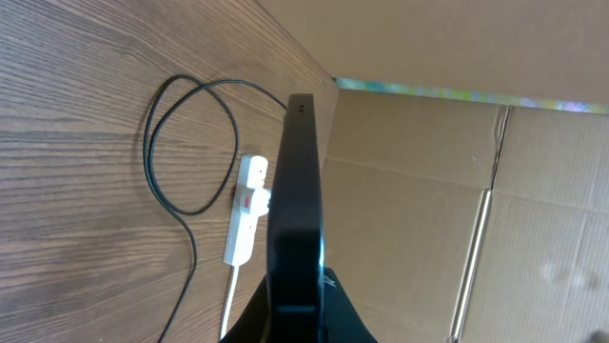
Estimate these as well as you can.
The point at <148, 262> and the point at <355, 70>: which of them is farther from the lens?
the point at <355, 70>
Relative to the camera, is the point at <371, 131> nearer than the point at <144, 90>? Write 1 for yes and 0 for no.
0
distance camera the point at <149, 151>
roughly 0.394 meters
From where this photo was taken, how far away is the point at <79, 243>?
roughly 0.338 meters
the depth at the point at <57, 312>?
roughly 0.331 meters
